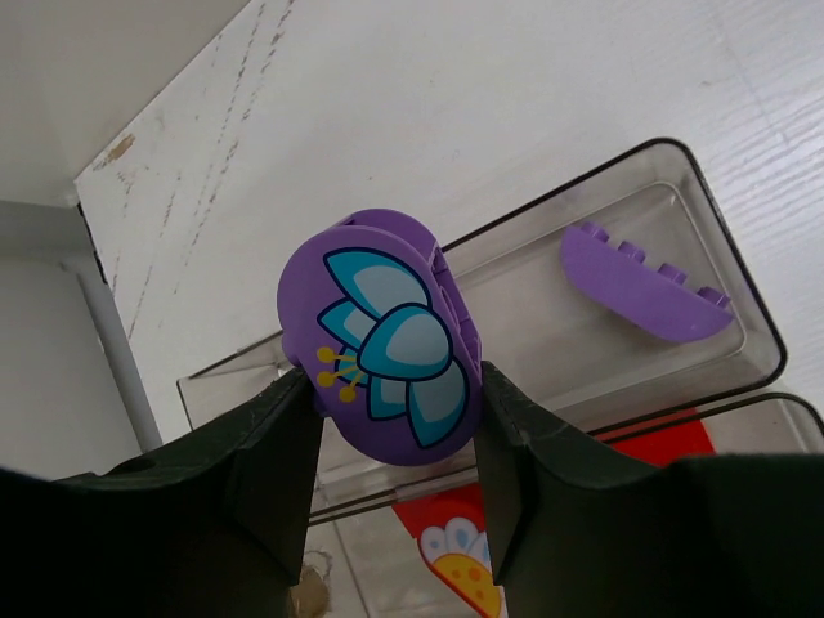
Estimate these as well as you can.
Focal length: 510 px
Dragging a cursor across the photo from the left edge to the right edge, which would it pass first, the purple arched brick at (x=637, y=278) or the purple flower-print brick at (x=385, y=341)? the purple flower-print brick
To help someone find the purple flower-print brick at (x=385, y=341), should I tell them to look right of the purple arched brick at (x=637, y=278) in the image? no
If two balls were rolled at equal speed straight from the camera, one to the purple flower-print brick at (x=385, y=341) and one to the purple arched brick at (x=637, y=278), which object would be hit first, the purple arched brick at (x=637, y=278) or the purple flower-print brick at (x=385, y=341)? the purple flower-print brick
